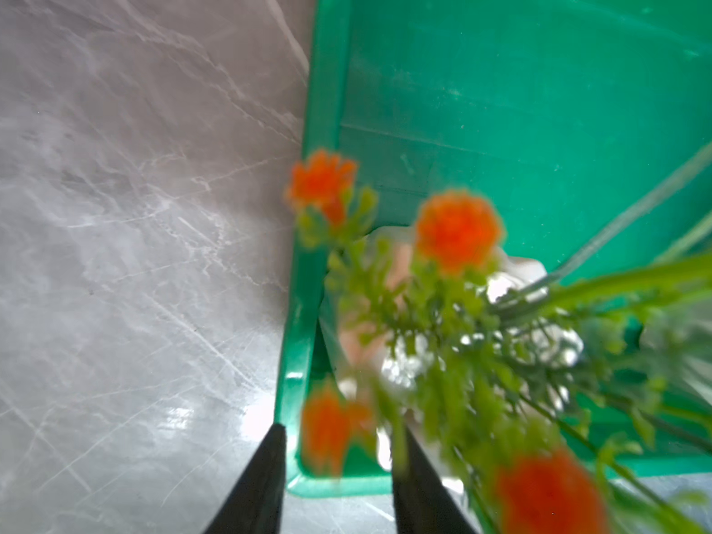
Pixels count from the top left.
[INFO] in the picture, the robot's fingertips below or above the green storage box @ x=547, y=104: below
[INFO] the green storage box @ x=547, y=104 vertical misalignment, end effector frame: up 9 cm
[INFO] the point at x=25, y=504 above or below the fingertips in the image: below
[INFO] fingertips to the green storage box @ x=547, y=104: 20 cm
